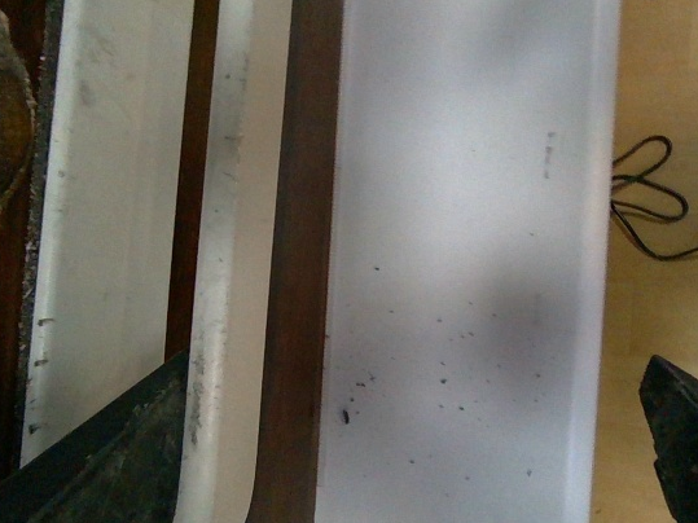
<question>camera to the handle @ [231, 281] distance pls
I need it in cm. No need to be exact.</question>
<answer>Around 9 cm</answer>
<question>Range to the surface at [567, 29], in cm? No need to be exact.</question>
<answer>Around 22 cm</answer>
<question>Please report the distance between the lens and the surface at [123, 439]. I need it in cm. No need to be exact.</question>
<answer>Around 7 cm</answer>
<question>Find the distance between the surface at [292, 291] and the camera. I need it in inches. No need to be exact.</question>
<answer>Around 9 in</answer>
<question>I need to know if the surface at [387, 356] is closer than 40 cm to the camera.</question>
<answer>Yes</answer>
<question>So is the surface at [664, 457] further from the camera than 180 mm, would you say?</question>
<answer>No</answer>
